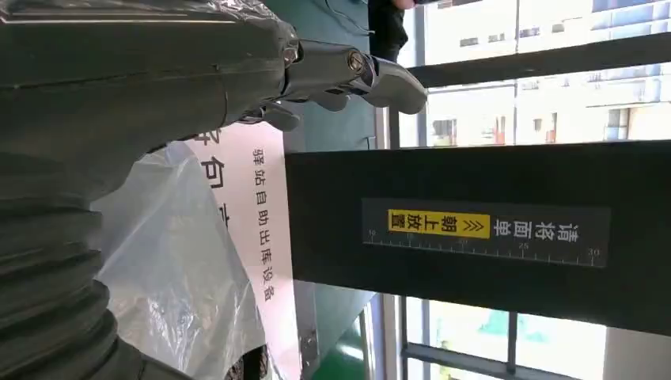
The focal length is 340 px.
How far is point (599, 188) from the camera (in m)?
0.241
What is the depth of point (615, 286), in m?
0.246
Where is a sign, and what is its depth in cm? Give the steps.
Position in the image: (532, 233)
Endpoints: (483, 255), (486, 203)
Apparent size = sqrt((486 - 483)**2 + (255 - 203)**2) = 52 px
Real size ~ 4.4 cm
Distance = focal length * real size / apparent size = 340 * 4.4 / 52 = 28.8 cm
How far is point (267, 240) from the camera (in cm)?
33.9
